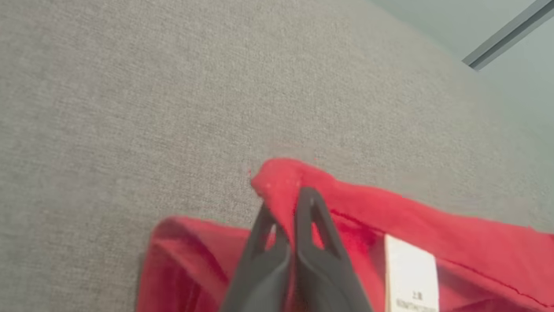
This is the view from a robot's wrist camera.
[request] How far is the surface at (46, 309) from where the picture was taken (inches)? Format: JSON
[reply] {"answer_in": 5.2}
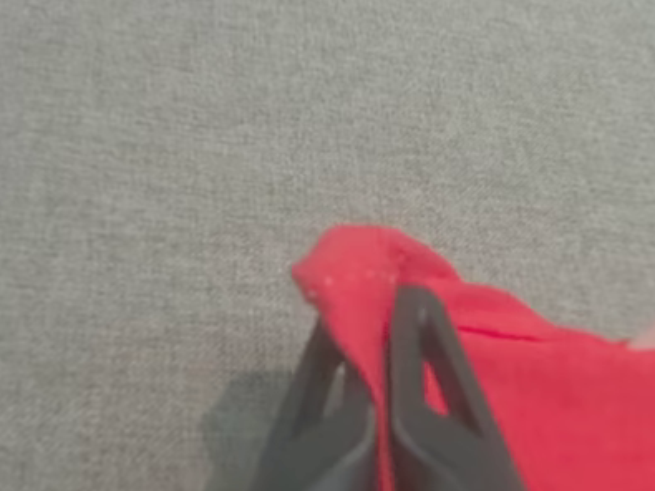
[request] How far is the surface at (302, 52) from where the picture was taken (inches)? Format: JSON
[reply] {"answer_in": 7.5}
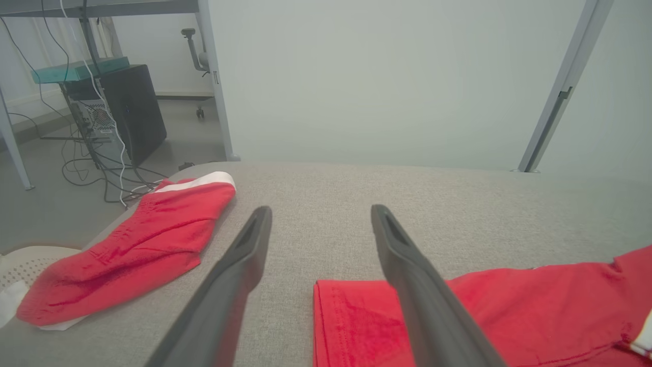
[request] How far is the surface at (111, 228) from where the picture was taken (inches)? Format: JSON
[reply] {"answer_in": 15.2}
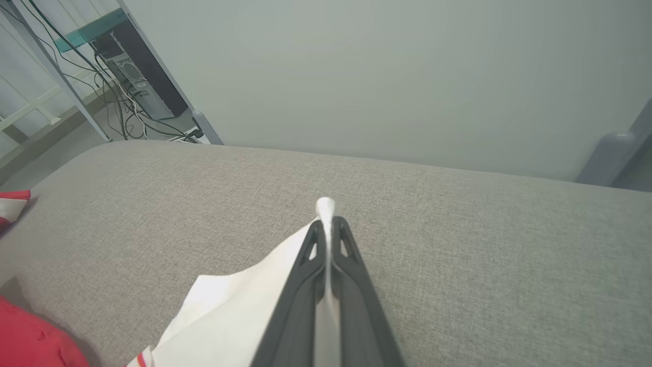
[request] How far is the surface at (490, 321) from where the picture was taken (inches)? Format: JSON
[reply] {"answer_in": 5.1}
